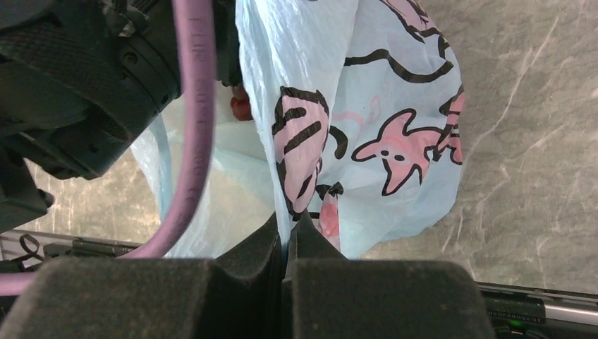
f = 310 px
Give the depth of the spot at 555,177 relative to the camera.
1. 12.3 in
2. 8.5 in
2
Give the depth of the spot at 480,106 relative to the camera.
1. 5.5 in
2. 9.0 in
2
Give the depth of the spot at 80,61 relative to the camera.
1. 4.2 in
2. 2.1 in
1
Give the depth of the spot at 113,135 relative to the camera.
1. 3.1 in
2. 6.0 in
2
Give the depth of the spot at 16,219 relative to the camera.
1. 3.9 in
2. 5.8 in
2
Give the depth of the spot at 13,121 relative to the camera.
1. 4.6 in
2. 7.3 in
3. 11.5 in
1
